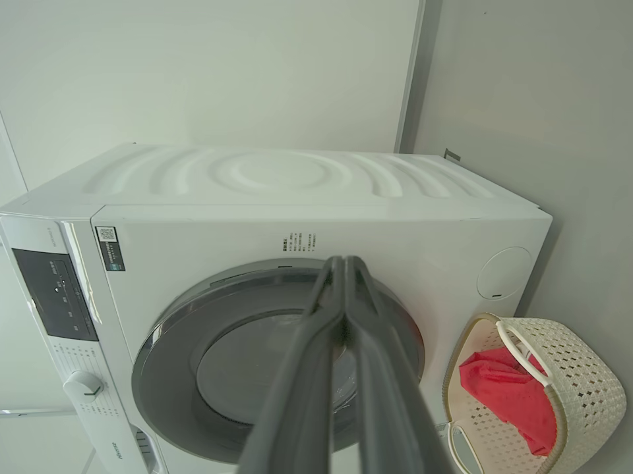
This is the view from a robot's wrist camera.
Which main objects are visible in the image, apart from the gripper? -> Washing machine, basket, red cloth
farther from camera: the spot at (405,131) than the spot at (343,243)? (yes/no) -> yes
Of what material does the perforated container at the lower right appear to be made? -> It appears to be made of plastic.
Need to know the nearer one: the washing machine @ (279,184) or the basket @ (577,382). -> It looks like the basket is nearer.
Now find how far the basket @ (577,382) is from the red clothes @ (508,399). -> roughly 8.9 centimeters
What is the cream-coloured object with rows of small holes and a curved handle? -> A basket
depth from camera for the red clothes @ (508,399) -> It's about 41.4 centimeters away.
